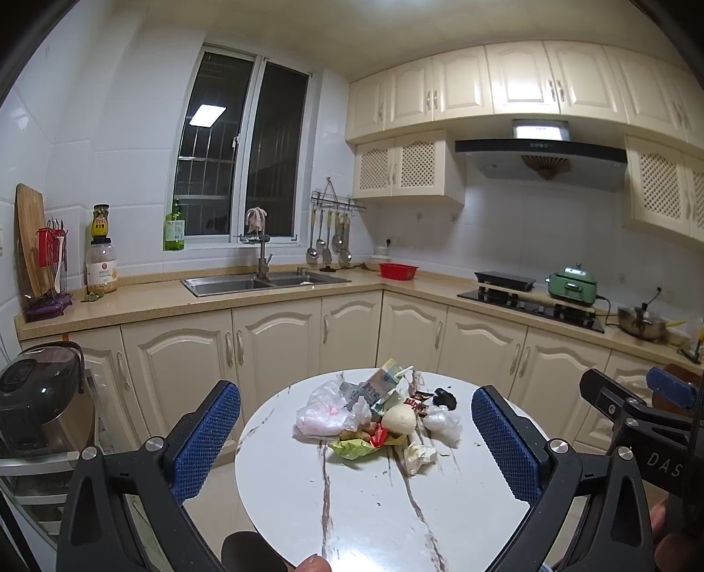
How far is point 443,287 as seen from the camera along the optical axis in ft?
5.333

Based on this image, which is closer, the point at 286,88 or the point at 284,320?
the point at 284,320

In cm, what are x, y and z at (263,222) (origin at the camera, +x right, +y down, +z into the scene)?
(-47.6, -34.9, 148.8)

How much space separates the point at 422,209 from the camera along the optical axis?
2109 millimetres

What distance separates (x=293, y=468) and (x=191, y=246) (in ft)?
4.875

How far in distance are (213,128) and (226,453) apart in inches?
72.60

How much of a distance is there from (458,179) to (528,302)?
0.926m

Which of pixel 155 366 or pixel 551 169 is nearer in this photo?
pixel 155 366

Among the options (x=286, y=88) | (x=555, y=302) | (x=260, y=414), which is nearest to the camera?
(x=260, y=414)

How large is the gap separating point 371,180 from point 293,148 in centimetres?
61.4

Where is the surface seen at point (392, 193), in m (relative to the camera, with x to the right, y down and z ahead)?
(0.277, -0.637, 1.907)

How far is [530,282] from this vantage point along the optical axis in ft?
4.223

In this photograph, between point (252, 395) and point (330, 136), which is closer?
point (252, 395)

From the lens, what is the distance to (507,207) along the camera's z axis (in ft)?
5.448

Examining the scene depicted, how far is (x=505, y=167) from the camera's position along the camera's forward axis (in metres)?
1.435

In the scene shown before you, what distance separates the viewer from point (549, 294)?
3.747 ft

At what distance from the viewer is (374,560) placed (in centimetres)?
22.0

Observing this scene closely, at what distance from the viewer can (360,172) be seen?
6.894 ft

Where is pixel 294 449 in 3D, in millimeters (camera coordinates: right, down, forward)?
(-98, 272, 423)

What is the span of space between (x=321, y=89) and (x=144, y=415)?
2.281 m

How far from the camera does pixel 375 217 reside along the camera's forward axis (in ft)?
7.808

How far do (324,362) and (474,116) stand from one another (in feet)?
5.184

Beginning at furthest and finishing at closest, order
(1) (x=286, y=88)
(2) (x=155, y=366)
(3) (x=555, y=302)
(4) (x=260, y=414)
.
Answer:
(1) (x=286, y=88) → (3) (x=555, y=302) → (2) (x=155, y=366) → (4) (x=260, y=414)
